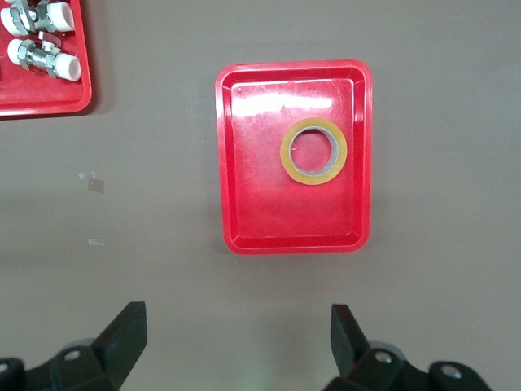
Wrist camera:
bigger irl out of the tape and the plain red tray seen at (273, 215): the plain red tray
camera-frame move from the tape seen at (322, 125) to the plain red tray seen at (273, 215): 7.7 centimetres to the left, 15.1 centimetres down and 7.9 centimetres forward
